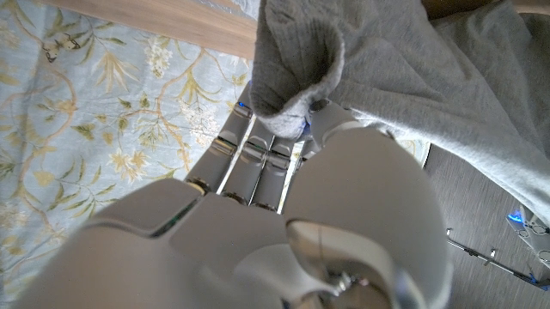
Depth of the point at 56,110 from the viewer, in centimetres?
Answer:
The point at 56,110 sits about 52.0 centimetres away.
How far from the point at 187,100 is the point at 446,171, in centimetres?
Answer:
Around 216.6 centimetres.
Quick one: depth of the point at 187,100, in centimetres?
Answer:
I'd say 61.7 centimetres.
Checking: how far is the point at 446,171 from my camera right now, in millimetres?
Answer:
About 1747 millimetres.
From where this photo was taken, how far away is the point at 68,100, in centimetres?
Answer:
The point at 68,100 sits about 52.4 centimetres away.
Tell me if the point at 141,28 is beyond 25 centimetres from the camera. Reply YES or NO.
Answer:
YES
